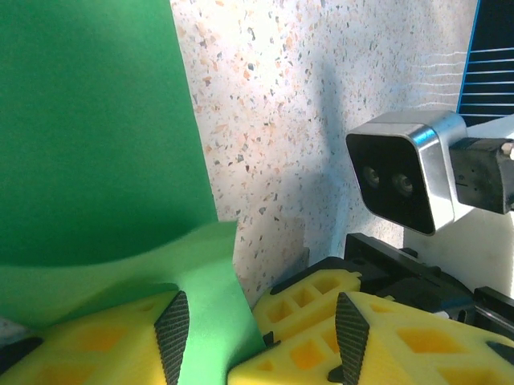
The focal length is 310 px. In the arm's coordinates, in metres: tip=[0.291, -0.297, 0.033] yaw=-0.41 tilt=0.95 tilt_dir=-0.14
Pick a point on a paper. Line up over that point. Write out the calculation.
Paper: pixel (96, 136)
Where the gripper would land: (214, 285)
Gap right in the image ≈ -0.030 m
Gap up in the image ≈ 0.051 m
Image right, in the arm's axes = (cos(yaw), sin(yaw)) = (cos(-0.41), sin(-0.41)) = (0.917, -0.399)
Image up, in the arm's axes = (-sin(yaw), cos(yaw)) = (0.399, 0.917)
Move = gap right × image right + gap up × image up = -0.030 × (0.917, -0.399) + 0.051 × (0.399, 0.917) = (-0.007, 0.059) m
New position = tip + move = (0.291, -0.297) + (-0.007, 0.059) = (0.284, -0.238) m
Distance to move = √((-0.007)² + 0.059²) = 0.059 m
Already lined up (within 0.02 m)? 0.059 ≥ 0.02, so no
